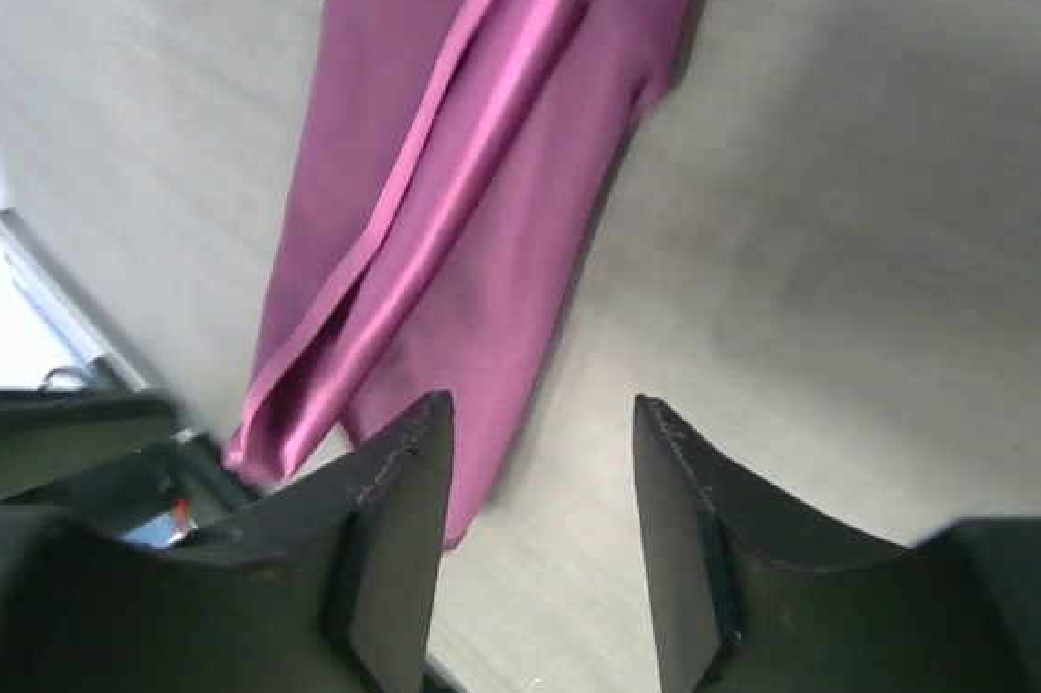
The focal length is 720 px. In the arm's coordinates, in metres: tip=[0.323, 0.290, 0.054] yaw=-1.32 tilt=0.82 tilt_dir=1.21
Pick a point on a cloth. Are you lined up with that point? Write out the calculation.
Cloth: pixel (500, 31)
Where the gripper would land if it went straight down: (645, 346)
Offset right in the picture ≈ -0.028 m
Offset up in the picture ≈ 0.071 m
Picture right, in the arm's axes = (cos(yaw), sin(yaw)) = (cos(-1.32), sin(-1.32)) = (0.248, -0.969)
Picture up, in the arm's axes = (-sin(yaw), cos(yaw)) = (0.969, 0.248)
Move = offset right * picture right + offset up * picture up = -0.028 * (0.248, -0.969) + 0.071 * (0.969, 0.248) = (0.062, 0.045) m
Target = tip + move = (0.323, 0.290) + (0.062, 0.045) = (0.385, 0.335) m
Length of the move = sqrt(0.062^2 + 0.045^2) = 0.077 m
Lined up (within 0.02 m)? 0.077 >= 0.02, so no
